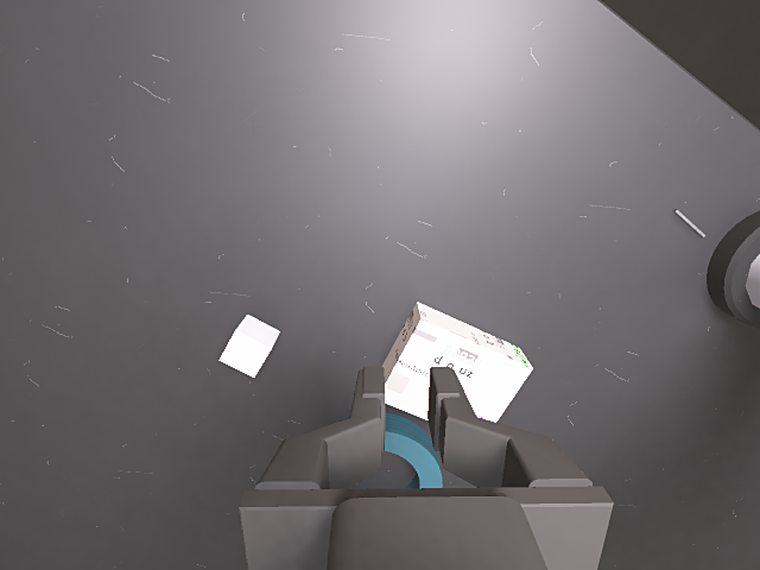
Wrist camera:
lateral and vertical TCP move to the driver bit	21 cm to the right / 4 cm up
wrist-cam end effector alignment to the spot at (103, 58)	18 cm to the left / 14 cm up
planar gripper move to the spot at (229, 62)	10 cm to the left / 14 cm up
